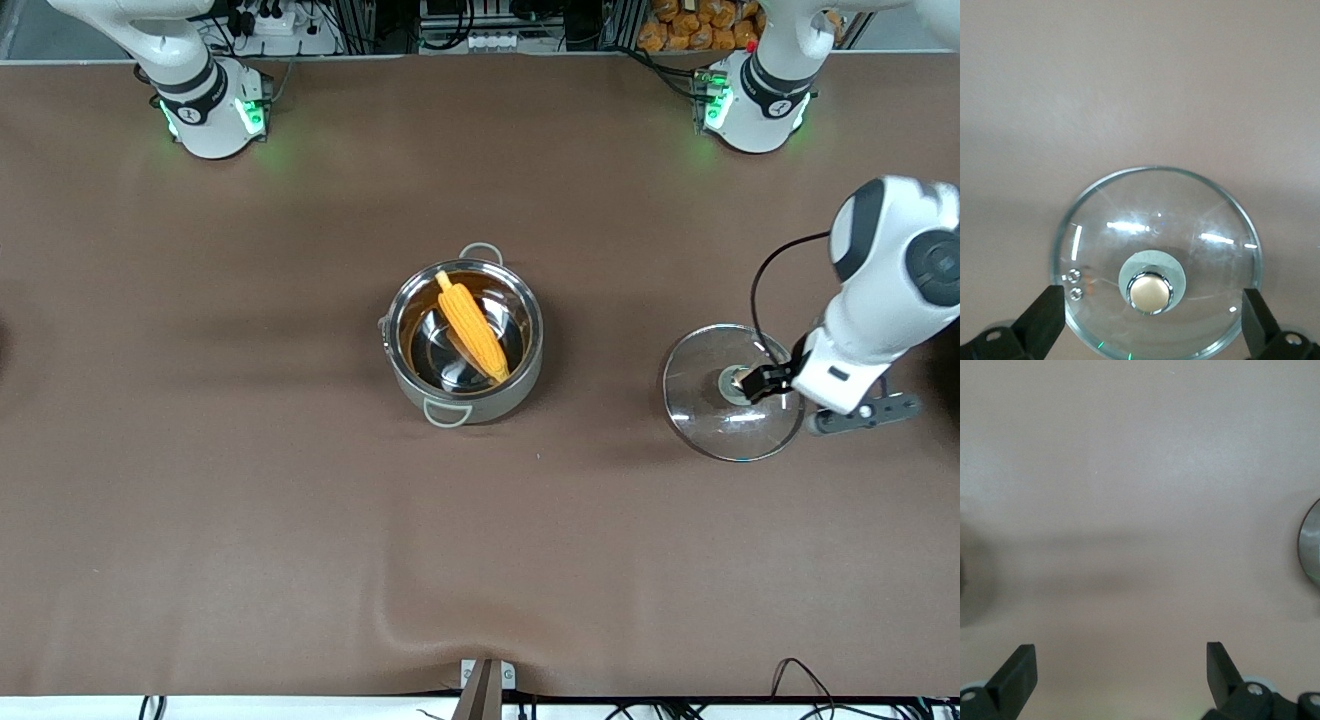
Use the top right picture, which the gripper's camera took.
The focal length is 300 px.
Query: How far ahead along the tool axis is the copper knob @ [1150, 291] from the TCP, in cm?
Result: 12.4
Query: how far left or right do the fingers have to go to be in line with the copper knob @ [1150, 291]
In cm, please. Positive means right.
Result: -1.1
